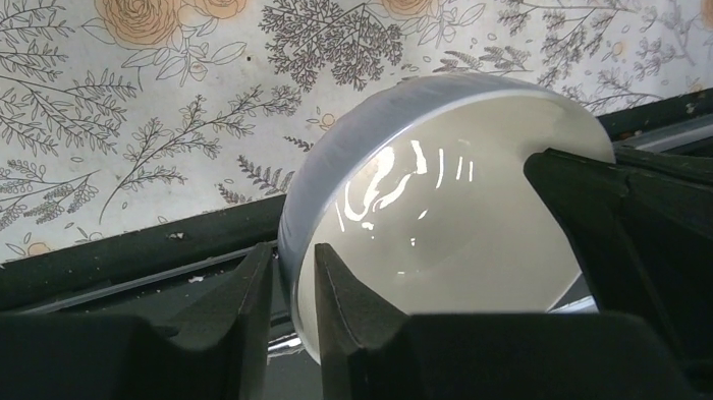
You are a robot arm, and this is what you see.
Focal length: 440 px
Relative to my gripper, is the white bowl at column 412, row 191 on the left or the right?
Answer:
The answer is right.
Along the approach direction, how far is the white bowl past the fingertips? [centimeters] Roughly is fine.
Answer:
Around 4 cm to go.
